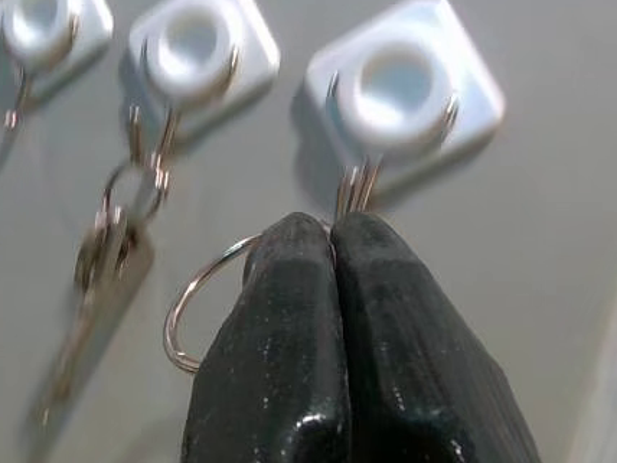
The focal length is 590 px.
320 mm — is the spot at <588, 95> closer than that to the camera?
Yes
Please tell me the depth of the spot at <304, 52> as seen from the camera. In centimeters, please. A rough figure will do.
16 cm
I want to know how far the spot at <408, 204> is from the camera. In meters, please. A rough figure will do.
0.14 m
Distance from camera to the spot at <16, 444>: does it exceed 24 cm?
No
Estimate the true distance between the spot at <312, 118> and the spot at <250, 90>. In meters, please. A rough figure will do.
0.02 m
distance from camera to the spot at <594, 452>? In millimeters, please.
131 mm
